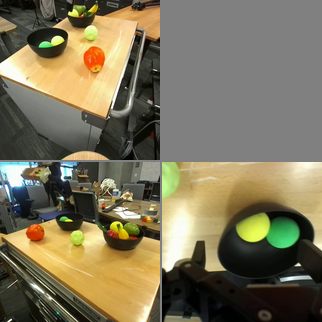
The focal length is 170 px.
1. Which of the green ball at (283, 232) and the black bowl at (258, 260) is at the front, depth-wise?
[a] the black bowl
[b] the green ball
[b] the green ball
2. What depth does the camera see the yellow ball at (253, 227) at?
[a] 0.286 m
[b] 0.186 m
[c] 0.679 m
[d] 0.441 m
[a] 0.286 m
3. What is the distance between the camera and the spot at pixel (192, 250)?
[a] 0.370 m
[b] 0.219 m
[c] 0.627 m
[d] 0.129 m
[a] 0.370 m
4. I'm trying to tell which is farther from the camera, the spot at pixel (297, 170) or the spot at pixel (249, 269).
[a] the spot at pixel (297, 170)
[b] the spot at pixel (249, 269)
[b] the spot at pixel (249, 269)
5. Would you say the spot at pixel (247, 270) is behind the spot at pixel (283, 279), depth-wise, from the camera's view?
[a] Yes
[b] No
[b] No
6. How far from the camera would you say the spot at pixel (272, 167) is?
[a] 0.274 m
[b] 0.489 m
[a] 0.274 m
